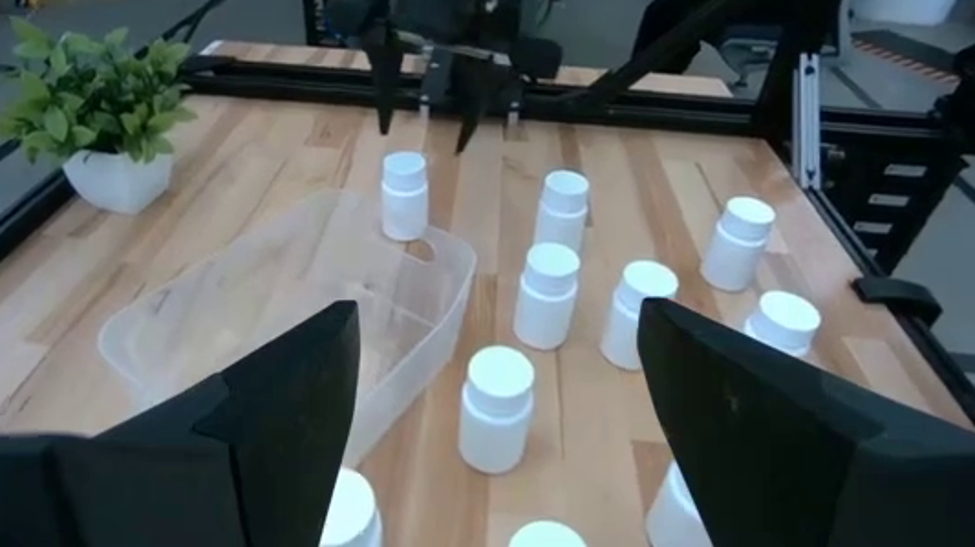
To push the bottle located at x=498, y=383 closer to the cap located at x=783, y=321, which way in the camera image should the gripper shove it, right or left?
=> Right
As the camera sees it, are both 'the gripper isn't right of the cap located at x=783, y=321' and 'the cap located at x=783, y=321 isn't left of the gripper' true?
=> Yes
